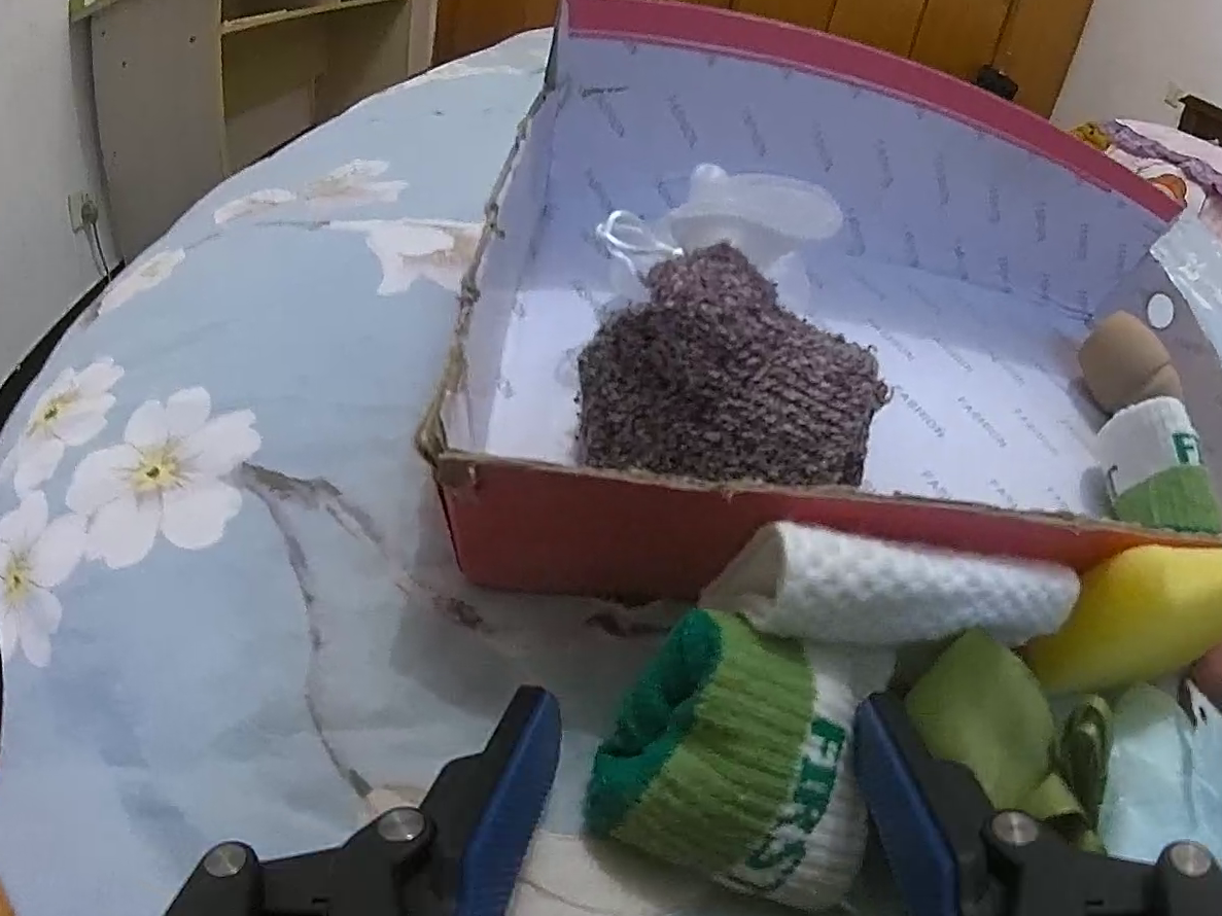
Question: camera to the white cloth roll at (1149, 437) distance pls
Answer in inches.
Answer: Around 6.6 inches

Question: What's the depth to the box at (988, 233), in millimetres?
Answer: Around 232 millimetres

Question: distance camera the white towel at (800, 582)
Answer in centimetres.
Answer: Around 10.2 centimetres

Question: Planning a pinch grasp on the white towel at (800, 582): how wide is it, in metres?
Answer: Around 0.018 metres

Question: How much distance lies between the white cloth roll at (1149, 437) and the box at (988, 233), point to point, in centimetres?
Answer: Around 12.1 centimetres

